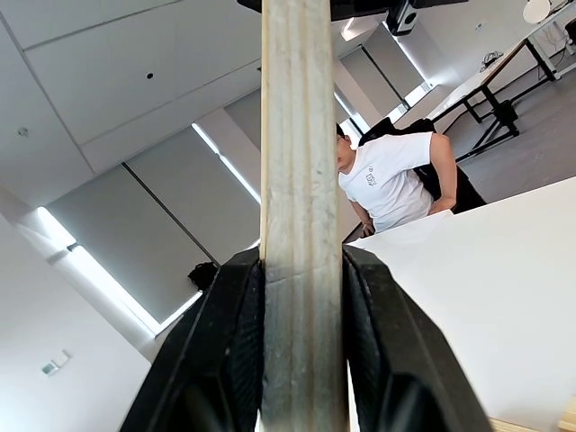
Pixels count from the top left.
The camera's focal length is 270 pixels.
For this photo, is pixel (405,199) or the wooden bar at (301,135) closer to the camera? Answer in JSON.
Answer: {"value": "wooden bar at (301,135)"}
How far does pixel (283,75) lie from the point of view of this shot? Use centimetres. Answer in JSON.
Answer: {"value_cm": 9.2}
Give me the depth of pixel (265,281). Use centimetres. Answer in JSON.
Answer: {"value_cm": 7.8}
